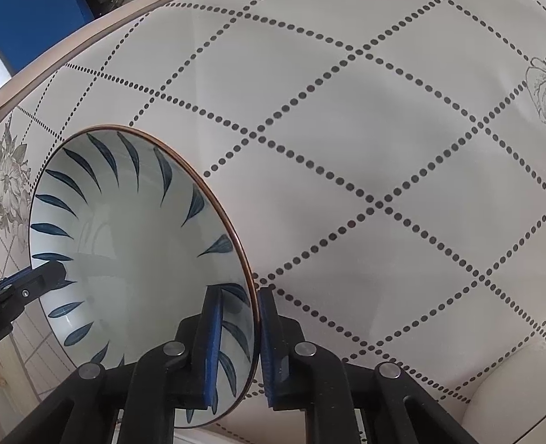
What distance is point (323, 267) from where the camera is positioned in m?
0.116

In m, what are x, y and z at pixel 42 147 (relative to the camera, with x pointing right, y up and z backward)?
(-0.187, 0.064, -0.163)

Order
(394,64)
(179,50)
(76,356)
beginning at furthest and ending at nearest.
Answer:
1. (76,356)
2. (179,50)
3. (394,64)

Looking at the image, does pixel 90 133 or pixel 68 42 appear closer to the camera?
pixel 90 133

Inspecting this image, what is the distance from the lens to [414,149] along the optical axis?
10.0 centimetres

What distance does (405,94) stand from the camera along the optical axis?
9.7 centimetres

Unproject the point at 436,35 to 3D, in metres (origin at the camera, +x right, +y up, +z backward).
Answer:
(0.077, 0.082, -0.087)

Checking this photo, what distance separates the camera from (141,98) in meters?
0.130

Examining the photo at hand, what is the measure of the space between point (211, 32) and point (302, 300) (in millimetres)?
138

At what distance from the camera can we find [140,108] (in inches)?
5.14

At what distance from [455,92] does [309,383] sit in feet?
0.399

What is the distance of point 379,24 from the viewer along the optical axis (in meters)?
0.094

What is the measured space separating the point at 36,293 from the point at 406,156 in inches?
8.89

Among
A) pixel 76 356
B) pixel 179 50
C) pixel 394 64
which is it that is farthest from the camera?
pixel 76 356

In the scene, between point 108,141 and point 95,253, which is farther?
point 95,253

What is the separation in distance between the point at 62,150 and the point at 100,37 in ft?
0.316

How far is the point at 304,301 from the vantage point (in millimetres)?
120

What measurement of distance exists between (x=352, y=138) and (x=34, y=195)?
7.35 inches

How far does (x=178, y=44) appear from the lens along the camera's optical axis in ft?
0.392

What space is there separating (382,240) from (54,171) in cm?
17.8

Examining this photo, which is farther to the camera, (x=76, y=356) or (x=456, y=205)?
(x=76, y=356)

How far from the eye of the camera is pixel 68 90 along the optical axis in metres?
0.146

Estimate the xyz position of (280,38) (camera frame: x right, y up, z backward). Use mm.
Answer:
(6, 83, -107)
